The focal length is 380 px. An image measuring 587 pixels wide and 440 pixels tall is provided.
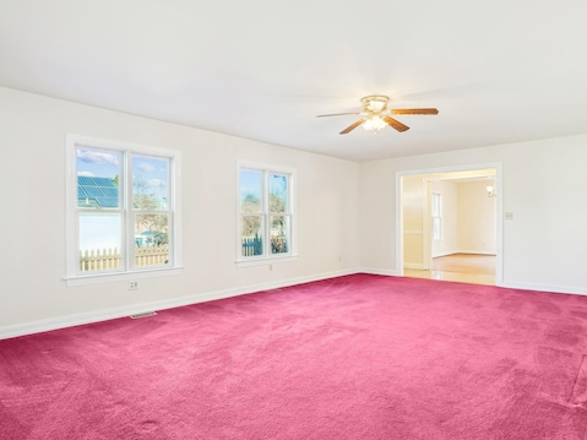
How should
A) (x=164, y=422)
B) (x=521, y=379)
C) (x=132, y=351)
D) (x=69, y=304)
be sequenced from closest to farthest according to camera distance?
(x=164, y=422) → (x=521, y=379) → (x=132, y=351) → (x=69, y=304)

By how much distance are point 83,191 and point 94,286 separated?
1.16 metres

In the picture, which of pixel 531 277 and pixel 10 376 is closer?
pixel 10 376

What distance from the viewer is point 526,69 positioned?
11.0ft

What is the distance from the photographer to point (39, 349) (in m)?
3.63

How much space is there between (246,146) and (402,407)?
192 inches

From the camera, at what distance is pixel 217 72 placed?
355 cm

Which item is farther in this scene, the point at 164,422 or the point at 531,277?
the point at 531,277

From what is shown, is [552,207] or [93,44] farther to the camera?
[552,207]

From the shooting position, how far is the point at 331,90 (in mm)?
3902

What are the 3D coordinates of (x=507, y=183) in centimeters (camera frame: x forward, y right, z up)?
(662, 384, 65)

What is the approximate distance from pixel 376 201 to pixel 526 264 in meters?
3.21

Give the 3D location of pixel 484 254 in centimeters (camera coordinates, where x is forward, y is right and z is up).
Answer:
(1271, 656, -118)

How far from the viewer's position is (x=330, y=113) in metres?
4.73

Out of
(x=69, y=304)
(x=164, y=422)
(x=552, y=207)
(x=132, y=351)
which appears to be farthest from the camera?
(x=552, y=207)

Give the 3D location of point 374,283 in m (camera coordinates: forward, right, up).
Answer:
(7.18, 1.56, -1.22)

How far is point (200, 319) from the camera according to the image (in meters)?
4.70

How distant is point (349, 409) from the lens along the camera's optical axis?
242 cm

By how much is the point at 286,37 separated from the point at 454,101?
2317 millimetres

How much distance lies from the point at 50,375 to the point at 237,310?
7.83 ft

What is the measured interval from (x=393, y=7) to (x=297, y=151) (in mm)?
4866

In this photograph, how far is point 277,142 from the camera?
6.62 metres

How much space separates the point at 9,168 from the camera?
407cm
